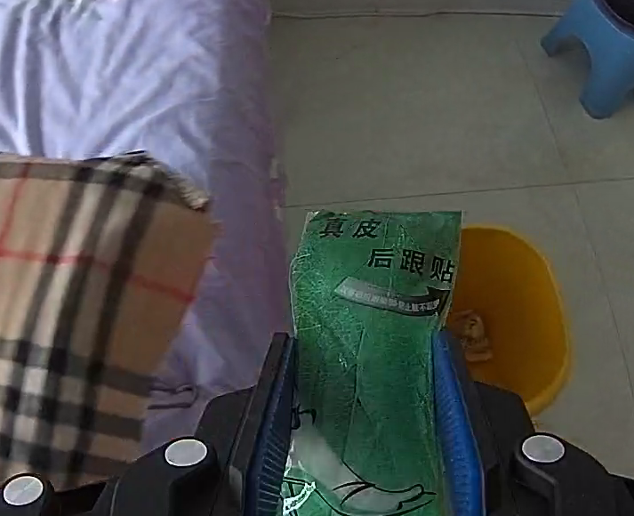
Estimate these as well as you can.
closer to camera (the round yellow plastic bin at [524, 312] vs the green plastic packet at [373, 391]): The green plastic packet
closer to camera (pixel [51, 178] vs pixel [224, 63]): Pixel [51, 178]
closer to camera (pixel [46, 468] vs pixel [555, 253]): Pixel [46, 468]
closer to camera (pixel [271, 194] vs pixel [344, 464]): Pixel [344, 464]
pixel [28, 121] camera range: 535 mm
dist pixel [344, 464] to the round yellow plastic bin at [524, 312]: 593 mm
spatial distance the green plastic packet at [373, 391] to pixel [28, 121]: 567 mm
